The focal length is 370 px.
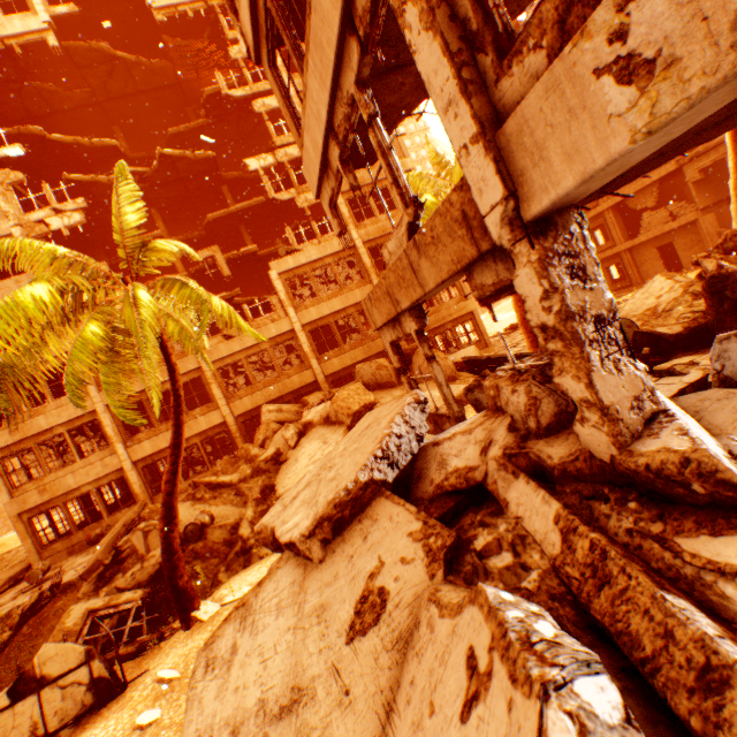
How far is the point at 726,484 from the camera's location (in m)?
2.28

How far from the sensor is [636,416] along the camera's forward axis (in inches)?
112

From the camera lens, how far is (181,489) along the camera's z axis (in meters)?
18.1

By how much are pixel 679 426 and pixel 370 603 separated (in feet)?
9.56

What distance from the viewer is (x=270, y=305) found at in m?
24.0

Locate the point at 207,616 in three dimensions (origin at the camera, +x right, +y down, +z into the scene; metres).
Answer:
(-2.93, 4.52, 6.72)

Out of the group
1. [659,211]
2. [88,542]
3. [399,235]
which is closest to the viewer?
[399,235]

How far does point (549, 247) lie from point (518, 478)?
2.17m

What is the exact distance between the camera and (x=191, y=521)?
405 inches

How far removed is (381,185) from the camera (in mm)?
21281

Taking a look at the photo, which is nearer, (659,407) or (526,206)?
(526,206)

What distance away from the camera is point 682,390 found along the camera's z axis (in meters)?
4.55

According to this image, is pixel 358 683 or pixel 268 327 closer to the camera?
pixel 358 683

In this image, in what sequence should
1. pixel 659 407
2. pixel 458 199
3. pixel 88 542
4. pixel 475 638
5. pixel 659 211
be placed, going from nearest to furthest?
pixel 475 638 → pixel 659 407 → pixel 458 199 → pixel 88 542 → pixel 659 211

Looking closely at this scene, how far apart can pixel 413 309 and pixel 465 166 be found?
2786 millimetres

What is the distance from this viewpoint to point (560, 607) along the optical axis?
2.48 metres

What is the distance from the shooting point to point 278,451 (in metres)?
13.4

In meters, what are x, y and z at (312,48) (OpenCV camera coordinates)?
(-0.74, -4.23, 4.88)

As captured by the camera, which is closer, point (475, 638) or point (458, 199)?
point (475, 638)

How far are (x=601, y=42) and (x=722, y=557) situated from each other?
2901mm

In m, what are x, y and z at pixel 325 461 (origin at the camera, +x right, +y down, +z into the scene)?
(-0.72, 1.55, 6.16)

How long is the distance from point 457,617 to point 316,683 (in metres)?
1.60

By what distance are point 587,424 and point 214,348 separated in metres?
18.5
